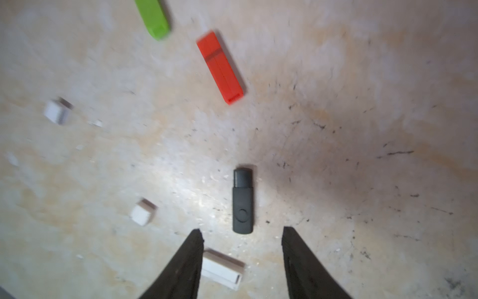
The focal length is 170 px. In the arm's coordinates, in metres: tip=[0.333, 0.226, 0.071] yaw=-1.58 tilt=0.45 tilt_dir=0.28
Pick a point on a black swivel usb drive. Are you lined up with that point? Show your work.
Black swivel usb drive: pixel (243, 201)
Going straight down, the gripper lands at: (249, 207)
Offset right in the picture ≈ -0.006 m
Offset up in the picture ≈ 0.005 m
Picture right, in the arm's axes = (cos(yaw), sin(yaw)) = (cos(-1.58), sin(-1.58)) = (-0.009, -1.000)
Picture up, in the arm's axes = (-sin(yaw), cos(yaw)) = (1.000, -0.009)
Move = offset right × picture right + offset up × picture up = -0.006 × (-0.009, -1.000) + 0.005 × (1.000, -0.009) = (0.005, 0.006) m
Target = tip + move = (0.333, 0.226) + (0.005, 0.006) = (0.338, 0.232) m
Length of the move = √(0.005² + 0.006²) = 0.008 m
Lined up (within 0.02 m)? 0.008 < 0.02, so yes
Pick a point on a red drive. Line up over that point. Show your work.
Red drive: pixel (219, 67)
Going straight down, the gripper lands at: (249, 207)
Offset right in the picture ≈ -0.026 m
Offset up in the picture ≈ 0.111 m
Picture right, in the arm's axes = (cos(yaw), sin(yaw)) = (cos(-1.58), sin(-1.58)) = (-0.009, -1.000)
Picture up, in the arm's axes = (-sin(yaw), cos(yaw)) = (1.000, -0.009)
Move = offset right × picture right + offset up × picture up = -0.026 × (-0.009, -1.000) + 0.111 × (1.000, -0.009) = (0.111, 0.025) m
Target = tip + move = (0.333, 0.226) + (0.111, 0.025) = (0.444, 0.251) m
Length of the move = √(0.111² + 0.025²) = 0.114 m
Lined up already (within 0.02 m)? 0.114 ≥ 0.02, so no
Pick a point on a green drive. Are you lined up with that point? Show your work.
Green drive: pixel (152, 18)
Going straight down, the gripper lands at: (249, 207)
Offset right in the picture ≈ -0.085 m
Offset up in the picture ≈ 0.151 m
Picture right, in the arm's axes = (cos(yaw), sin(yaw)) = (cos(-1.58), sin(-1.58)) = (-0.009, -1.000)
Picture up, in the arm's axes = (-sin(yaw), cos(yaw)) = (1.000, -0.009)
Move = offset right × picture right + offset up × picture up = -0.085 × (-0.009, -1.000) + 0.151 × (1.000, -0.009) = (0.152, 0.084) m
Target = tip + move = (0.333, 0.226) + (0.152, 0.084) = (0.485, 0.310) m
Length of the move = √(0.152² + 0.084²) = 0.174 m
Lined up (within 0.02 m)? 0.174 ≥ 0.02, so no
